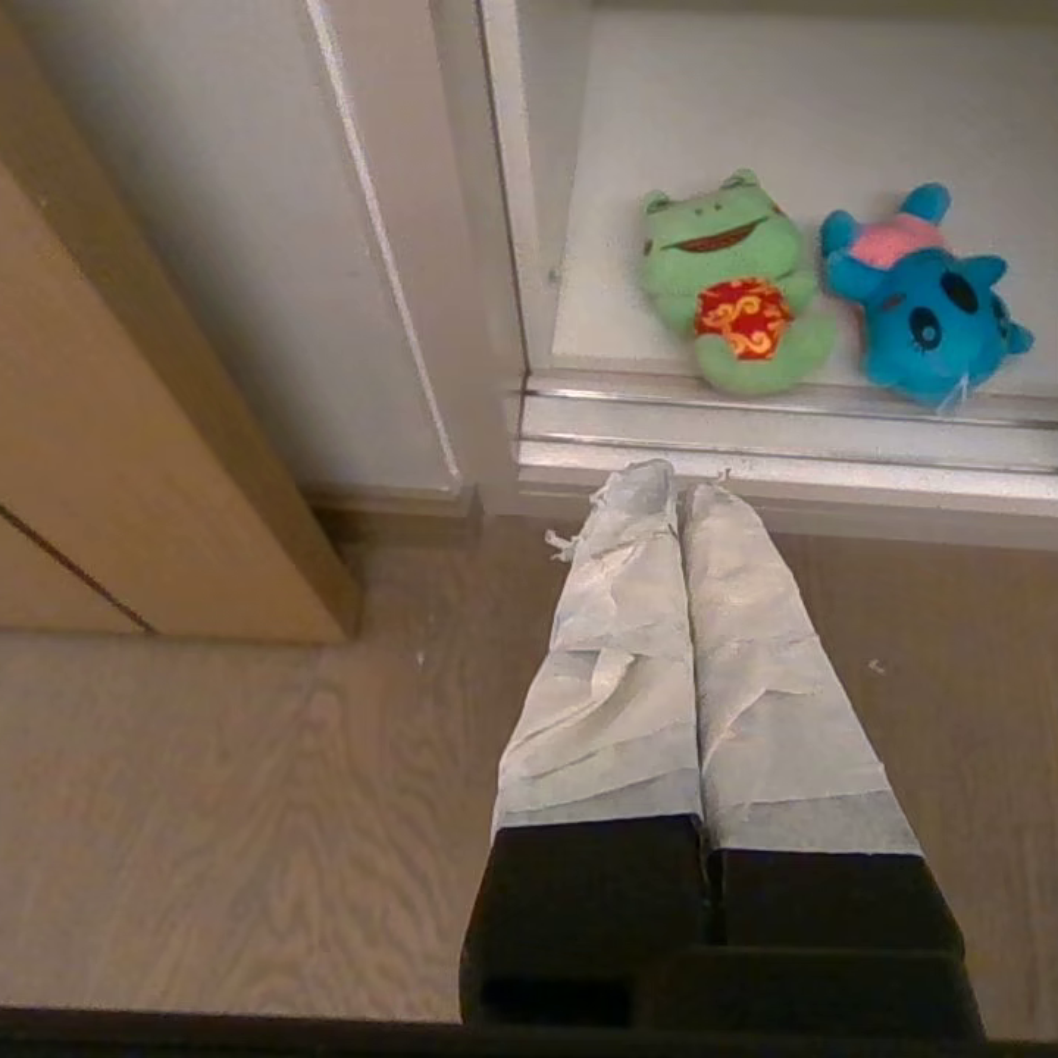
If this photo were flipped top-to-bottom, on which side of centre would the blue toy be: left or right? right
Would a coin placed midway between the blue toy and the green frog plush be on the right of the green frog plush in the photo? yes
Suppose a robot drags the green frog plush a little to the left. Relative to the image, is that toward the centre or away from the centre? toward the centre
